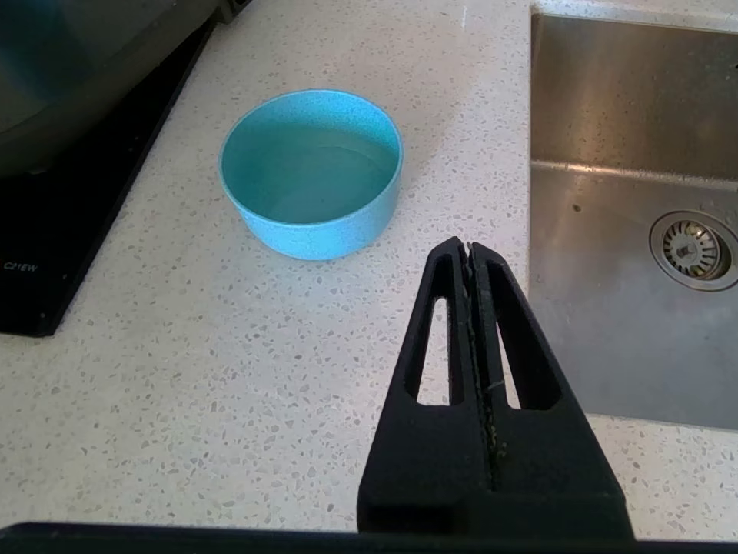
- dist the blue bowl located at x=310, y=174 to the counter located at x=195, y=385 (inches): 6.1
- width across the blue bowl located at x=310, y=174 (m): 0.111
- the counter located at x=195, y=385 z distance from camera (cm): 27.8
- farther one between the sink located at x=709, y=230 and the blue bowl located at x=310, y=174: sink
